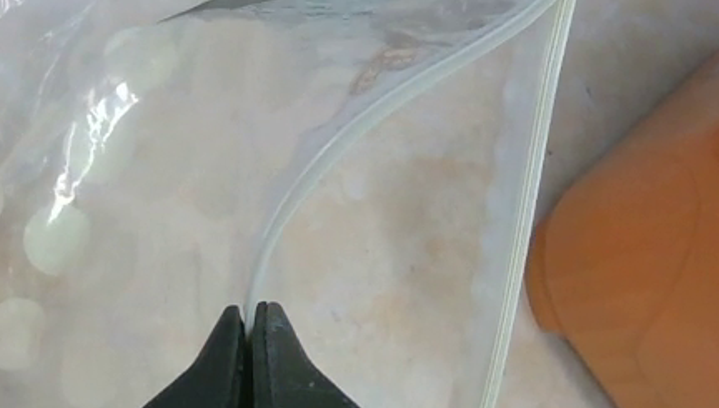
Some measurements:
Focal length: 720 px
> Range to the spot at pixel (475, 137) (centimetres)? Digits only.
44.1
> What distance is the spot at pixel (350, 233) from the camera at (centimetres)? Digits only.
38.5
> which one is more distant the spot at pixel (165, 407) or the spot at pixel (598, 90)
spot at pixel (598, 90)
